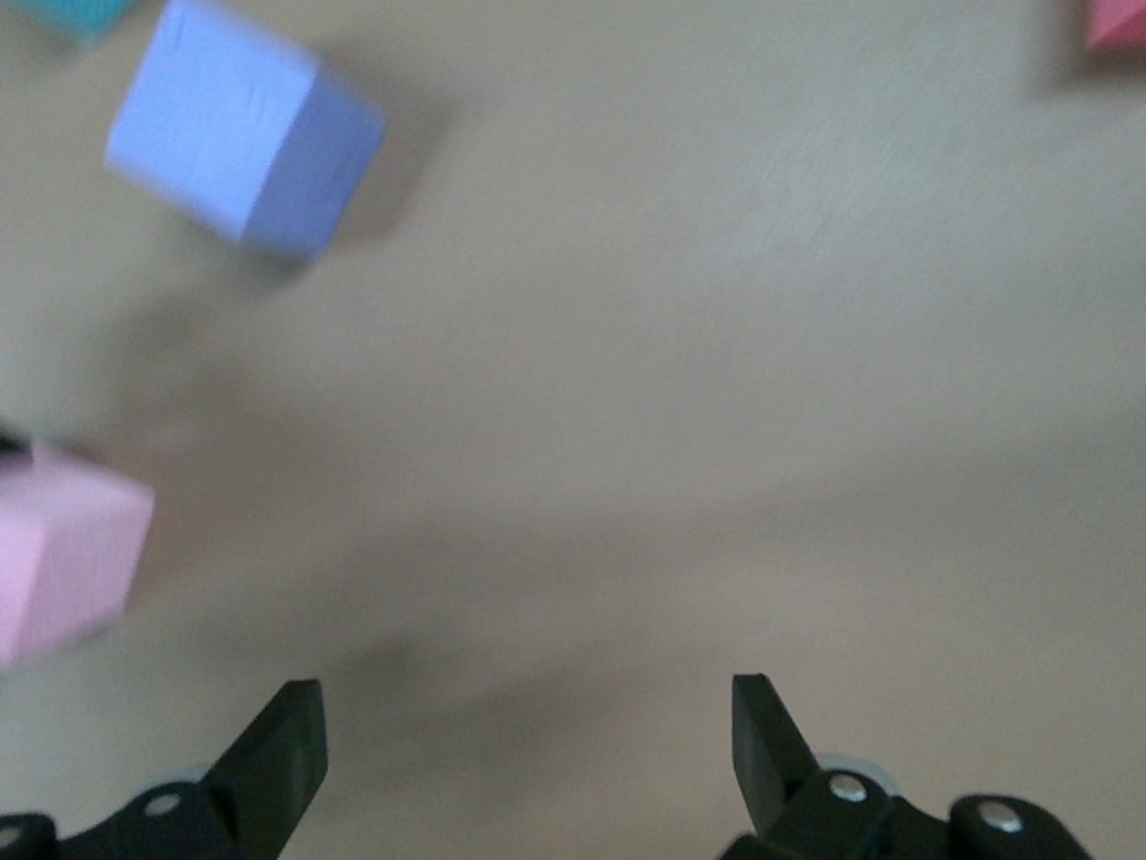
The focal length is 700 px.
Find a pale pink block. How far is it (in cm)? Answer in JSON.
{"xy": [74, 518], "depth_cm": 26.9}
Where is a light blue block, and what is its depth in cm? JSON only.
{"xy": [237, 126], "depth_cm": 23.3}
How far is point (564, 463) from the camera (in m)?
0.294
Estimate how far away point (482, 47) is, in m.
0.281
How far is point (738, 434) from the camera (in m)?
0.285
